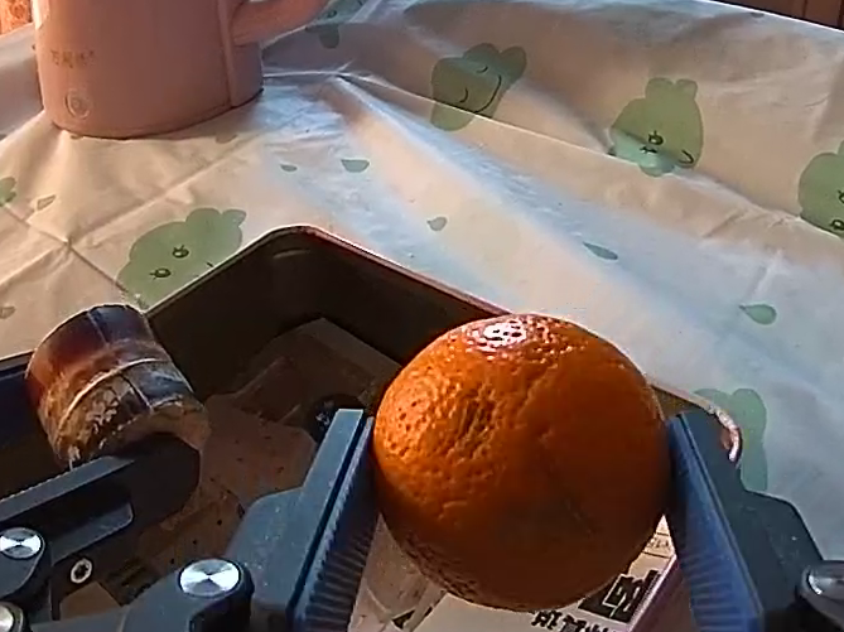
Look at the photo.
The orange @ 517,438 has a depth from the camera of 99 millimeters.
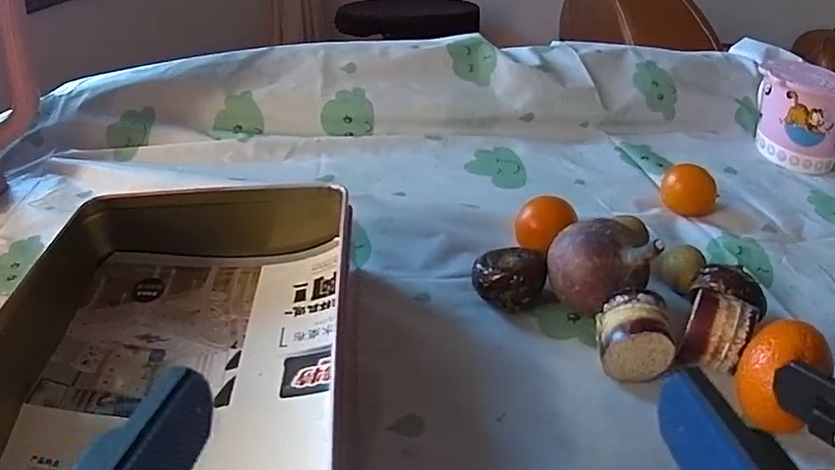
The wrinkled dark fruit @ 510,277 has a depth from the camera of 244 millimeters.
